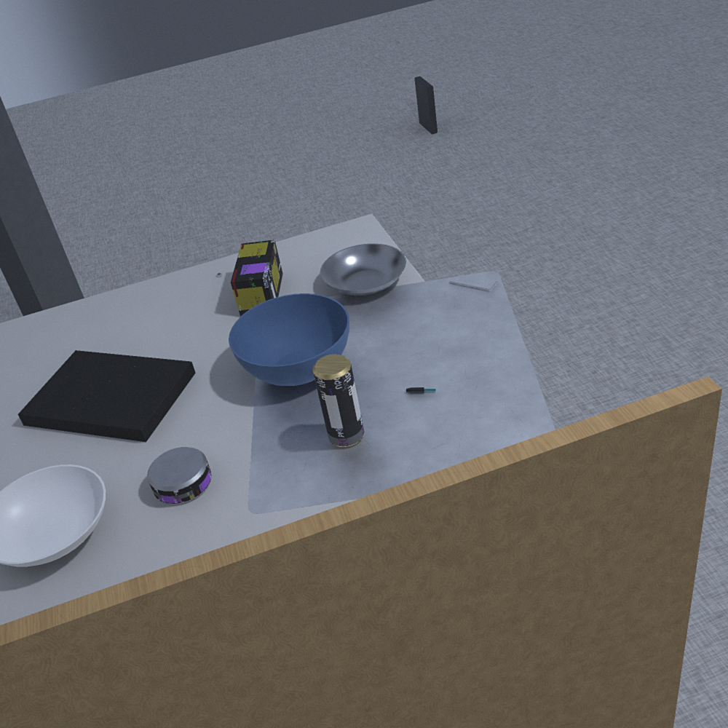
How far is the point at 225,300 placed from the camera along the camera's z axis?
5.221 ft

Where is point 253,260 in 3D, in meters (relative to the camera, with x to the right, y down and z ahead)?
(-0.197, -0.185, 1.539)

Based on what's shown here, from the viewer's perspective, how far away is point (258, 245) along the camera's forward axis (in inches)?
62.14

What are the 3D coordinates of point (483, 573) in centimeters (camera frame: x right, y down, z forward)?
(11.1, 19.3, 79.6)

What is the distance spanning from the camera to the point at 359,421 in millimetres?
1218

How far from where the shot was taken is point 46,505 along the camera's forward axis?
1220 mm

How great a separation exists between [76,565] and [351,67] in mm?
4199

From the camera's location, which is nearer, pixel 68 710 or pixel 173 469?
pixel 68 710

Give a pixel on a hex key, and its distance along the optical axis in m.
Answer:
(475,287), 1.498 m

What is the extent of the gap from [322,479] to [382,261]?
0.540 m

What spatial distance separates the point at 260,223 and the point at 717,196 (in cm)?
177.0

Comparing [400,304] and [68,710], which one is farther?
[400,304]

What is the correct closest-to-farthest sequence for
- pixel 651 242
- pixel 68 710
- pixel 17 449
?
1. pixel 68 710
2. pixel 17 449
3. pixel 651 242

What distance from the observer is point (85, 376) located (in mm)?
1422

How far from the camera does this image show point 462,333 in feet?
4.612

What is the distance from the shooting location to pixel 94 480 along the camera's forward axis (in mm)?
1204

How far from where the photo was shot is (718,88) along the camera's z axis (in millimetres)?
3918

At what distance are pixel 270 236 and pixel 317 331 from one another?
208.6 cm
